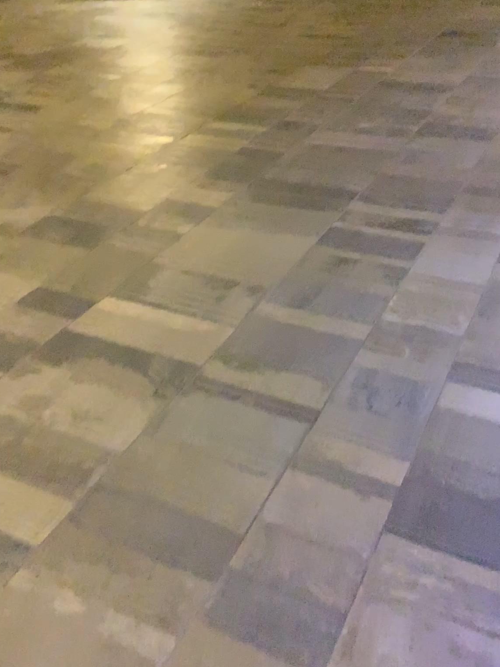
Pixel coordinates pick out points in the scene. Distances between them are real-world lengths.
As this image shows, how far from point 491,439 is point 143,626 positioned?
108 centimetres

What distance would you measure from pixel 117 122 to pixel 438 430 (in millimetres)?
3614

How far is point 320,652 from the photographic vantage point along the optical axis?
1.51m

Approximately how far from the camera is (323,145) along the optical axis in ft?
13.9

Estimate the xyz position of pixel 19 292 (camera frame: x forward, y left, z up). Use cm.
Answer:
(285, 95, 17)

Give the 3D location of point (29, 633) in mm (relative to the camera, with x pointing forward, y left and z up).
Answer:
(1571, 484, -657)

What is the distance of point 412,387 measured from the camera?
2.24m

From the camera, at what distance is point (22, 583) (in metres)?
1.68

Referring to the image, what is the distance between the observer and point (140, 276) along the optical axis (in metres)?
2.93

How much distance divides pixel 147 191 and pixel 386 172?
1.32 meters

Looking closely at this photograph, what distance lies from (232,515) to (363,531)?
1.10ft

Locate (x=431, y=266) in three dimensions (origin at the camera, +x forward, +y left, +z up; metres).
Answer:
(2.90, -0.76, 0.28)

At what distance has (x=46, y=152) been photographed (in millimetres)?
4394

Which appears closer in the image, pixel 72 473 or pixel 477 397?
pixel 72 473

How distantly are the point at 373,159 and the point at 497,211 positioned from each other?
36.1 inches

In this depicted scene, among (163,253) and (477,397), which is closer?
(477,397)

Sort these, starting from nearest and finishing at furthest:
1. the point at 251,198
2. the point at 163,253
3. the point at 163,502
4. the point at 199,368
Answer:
the point at 163,502
the point at 199,368
the point at 163,253
the point at 251,198

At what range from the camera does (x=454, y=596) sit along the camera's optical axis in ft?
5.26

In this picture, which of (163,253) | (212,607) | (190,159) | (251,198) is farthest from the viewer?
(190,159)

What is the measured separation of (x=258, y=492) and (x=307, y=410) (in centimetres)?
37

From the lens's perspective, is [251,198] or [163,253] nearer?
[163,253]

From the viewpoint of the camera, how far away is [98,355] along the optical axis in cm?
246

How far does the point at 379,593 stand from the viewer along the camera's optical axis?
63.8 inches
